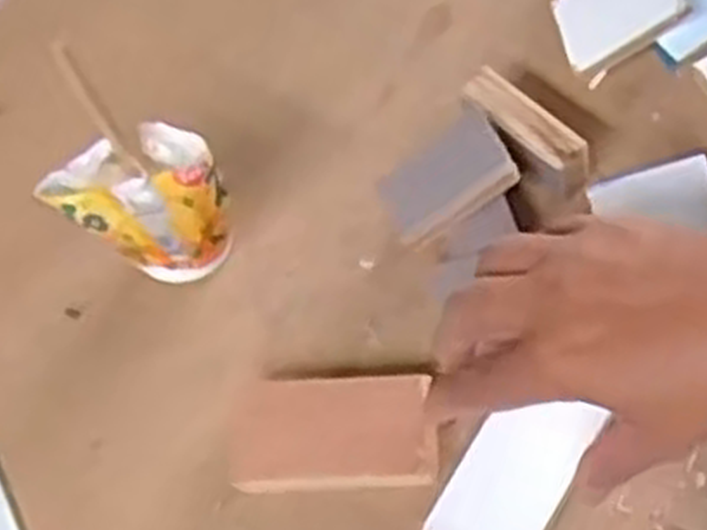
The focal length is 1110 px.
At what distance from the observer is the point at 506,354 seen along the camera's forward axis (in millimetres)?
387

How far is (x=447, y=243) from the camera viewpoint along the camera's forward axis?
1.594ft

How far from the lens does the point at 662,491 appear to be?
1.433ft

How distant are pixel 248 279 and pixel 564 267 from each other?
7.17 inches

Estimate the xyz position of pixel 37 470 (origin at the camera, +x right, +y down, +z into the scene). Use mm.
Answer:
(-131, 89, 508)

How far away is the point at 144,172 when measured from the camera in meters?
0.48

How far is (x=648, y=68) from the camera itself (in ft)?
1.67

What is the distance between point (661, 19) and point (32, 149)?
29.8 centimetres

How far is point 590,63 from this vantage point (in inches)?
19.75

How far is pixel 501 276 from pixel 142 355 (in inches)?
7.33

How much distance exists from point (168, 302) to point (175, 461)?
72mm

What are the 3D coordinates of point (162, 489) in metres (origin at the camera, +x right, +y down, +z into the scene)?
(-0.079, 0.096, 0.494)

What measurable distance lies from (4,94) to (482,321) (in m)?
0.30

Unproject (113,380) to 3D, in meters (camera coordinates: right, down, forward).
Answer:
(-0.101, 0.052, 0.516)

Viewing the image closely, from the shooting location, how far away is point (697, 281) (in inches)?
14.34

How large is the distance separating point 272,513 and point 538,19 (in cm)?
26.4

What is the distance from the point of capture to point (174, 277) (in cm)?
52.3

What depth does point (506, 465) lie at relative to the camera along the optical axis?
431 mm
